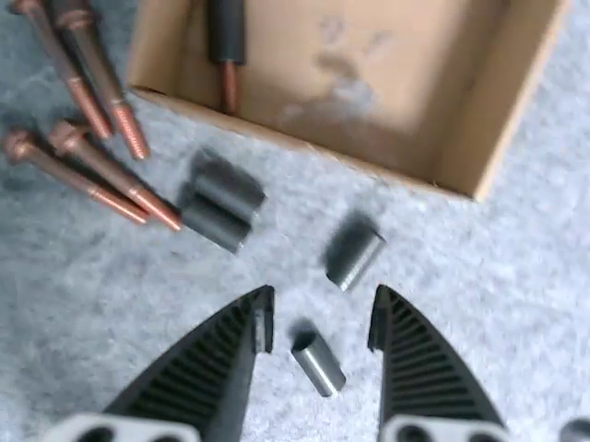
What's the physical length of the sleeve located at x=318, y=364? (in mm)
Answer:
39 millimeters
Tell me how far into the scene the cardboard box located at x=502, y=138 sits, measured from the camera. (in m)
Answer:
0.167 meters
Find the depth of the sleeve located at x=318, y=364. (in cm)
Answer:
22.7 centimeters
